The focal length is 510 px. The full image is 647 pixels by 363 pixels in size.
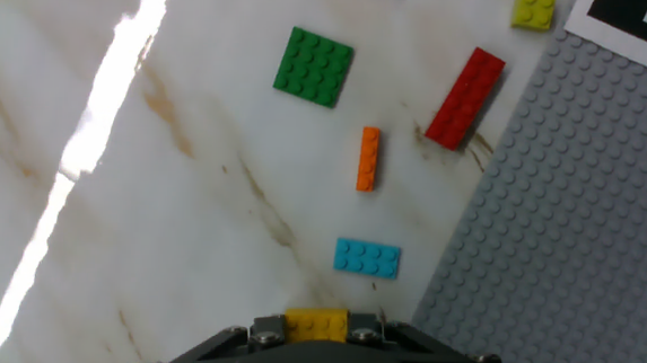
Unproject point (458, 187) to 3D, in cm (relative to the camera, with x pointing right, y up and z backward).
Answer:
(6.8, -0.3, -25.6)

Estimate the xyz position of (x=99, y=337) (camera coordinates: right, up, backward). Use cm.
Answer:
(-11.9, -8.4, -27.4)

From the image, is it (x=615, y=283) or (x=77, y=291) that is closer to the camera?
(x=615, y=283)

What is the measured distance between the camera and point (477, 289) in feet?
0.84

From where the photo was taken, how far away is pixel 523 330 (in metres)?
0.26

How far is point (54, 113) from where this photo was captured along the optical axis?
270mm

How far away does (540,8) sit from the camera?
0.786ft

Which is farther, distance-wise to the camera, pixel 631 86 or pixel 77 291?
pixel 77 291

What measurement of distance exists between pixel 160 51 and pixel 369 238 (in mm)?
144

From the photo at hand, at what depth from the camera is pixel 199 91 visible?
26.3 cm

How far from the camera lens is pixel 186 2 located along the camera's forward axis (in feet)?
0.86

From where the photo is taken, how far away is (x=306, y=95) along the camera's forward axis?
0.26 metres

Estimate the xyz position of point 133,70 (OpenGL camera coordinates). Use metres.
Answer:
(-0.098, 0.058, -0.265)

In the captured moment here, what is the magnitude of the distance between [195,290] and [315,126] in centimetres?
10.6

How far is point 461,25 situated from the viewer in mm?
251

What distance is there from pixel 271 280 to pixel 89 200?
0.10 metres

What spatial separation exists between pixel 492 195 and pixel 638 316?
92 mm

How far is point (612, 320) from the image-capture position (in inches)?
9.96

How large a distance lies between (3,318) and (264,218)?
0.15 metres

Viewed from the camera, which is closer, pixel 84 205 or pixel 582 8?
pixel 582 8

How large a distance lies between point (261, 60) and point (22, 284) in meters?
0.18
